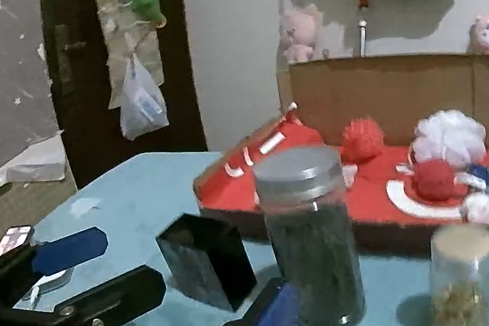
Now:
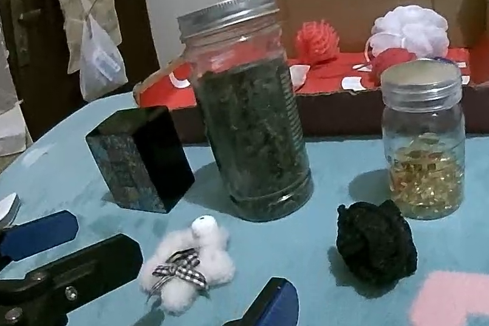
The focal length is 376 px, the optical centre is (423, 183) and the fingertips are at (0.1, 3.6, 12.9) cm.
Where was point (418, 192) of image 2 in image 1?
out of view
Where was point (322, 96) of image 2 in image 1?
[375, 224]
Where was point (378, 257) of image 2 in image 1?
out of view
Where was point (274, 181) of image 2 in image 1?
[337, 309]
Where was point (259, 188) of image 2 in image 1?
[324, 313]
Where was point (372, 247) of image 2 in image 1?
out of view
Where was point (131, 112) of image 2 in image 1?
[199, 222]
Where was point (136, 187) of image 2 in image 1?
[206, 288]
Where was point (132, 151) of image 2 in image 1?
[205, 263]
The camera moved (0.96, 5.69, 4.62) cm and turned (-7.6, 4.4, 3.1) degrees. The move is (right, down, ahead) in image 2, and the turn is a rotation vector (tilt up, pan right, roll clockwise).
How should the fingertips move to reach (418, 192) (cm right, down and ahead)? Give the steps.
Same point in image 1: out of view, so can't triangulate
Depth ≈ 19.2 cm
Right of the camera = (x - centre x) · depth / focal length = (418 - 423) · 19.2 / 376 = -0.3 cm
Down from the camera = (y - centre y) · depth / focal length = (192 - 183) · 19.2 / 376 = 0.5 cm
Offset = (right, down, depth) - fingertips = (-0.3, 0.5, 19.2) - (0.1, 3.6, 12.9) = (-0.4, -3.1, 6.3) cm
Between the fingers? no
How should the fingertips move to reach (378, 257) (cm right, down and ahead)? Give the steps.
Same point in image 1: out of view, so can't triangulate
Depth ≈ 14.9 cm
Right of the camera = (x - centre x) · depth / focal length = (378 - 423) · 14.9 / 376 = -1.8 cm
Down from the camera = (y - centre y) · depth / focal length = (257 - 183) · 14.9 / 376 = 2.9 cm
Offset = (right, down, depth) - fingertips = (-1.8, 2.9, 14.9) - (0.1, 3.6, 12.9) = (-1.9, -0.7, 2.0) cm
Between the fingers? no
